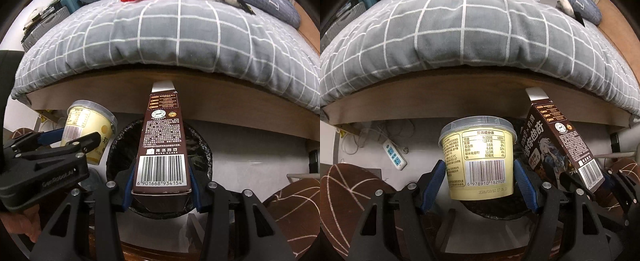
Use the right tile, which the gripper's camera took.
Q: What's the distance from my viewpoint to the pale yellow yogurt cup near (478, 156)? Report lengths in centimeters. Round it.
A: About 10 cm from the camera.
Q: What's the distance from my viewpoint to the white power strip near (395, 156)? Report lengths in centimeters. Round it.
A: About 49 cm from the camera.
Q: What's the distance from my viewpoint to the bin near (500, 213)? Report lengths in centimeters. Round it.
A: About 27 cm from the camera.
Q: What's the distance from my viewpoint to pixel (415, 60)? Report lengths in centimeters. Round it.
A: About 11 cm from the camera.
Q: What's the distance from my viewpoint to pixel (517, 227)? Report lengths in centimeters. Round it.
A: About 47 cm from the camera.
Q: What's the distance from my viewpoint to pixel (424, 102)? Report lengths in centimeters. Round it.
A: About 23 cm from the camera.
